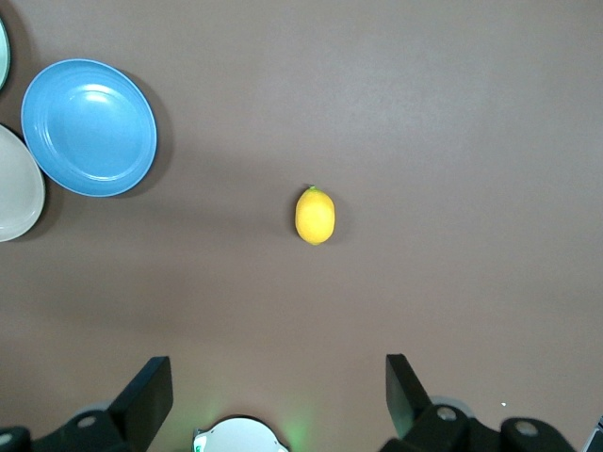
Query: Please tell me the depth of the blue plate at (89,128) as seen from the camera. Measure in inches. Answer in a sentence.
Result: The range from the camera to the blue plate at (89,128) is 21.7 inches.
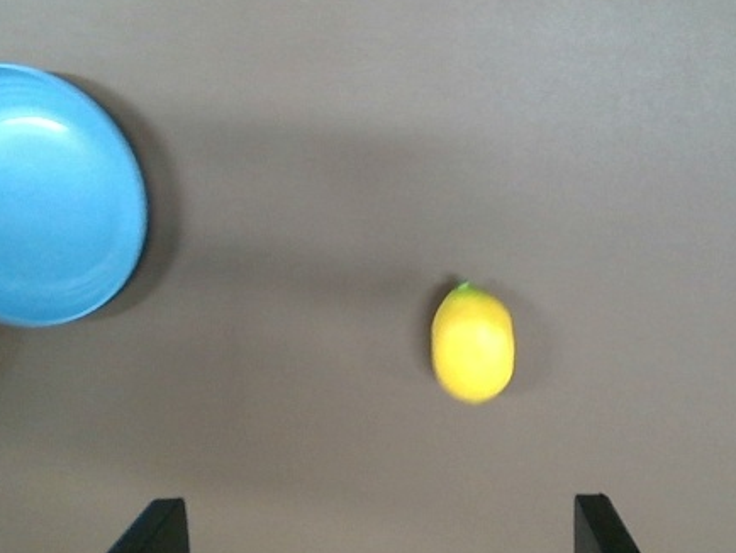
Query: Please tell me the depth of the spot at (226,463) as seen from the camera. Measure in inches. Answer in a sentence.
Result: The range from the camera to the spot at (226,463) is 22.8 inches.
